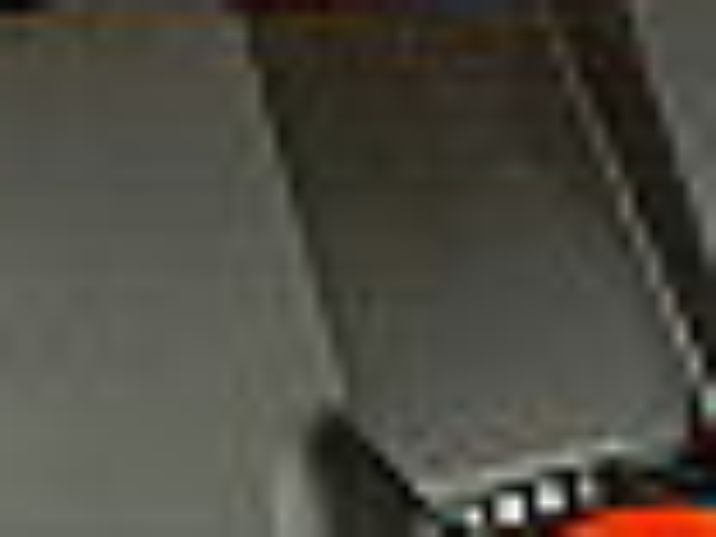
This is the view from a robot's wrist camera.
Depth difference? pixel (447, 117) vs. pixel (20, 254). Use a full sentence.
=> Pixel (447, 117) sits deeper in the scene than pixel (20, 254), by 13.3 cm.
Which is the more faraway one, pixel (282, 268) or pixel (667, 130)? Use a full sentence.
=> Of pixel (282, 268) and pixel (667, 130), the more remote from the camera is pixel (667, 130).
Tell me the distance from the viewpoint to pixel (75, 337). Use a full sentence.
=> The range from the camera to pixel (75, 337) is 43.0 cm.
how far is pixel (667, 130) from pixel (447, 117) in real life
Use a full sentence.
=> The segment joining pixel (447, 117) and pixel (667, 130) has a length of 9.6 cm.
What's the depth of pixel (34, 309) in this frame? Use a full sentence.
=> Pixel (34, 309) sits 42.8 cm from the camera.
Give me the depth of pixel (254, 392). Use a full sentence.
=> The estimated depth of pixel (254, 392) from the camera is 44.5 cm.
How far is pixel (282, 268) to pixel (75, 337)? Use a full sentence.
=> The 3D distance between pixel (282, 268) and pixel (75, 337) comes to 8.2 cm.
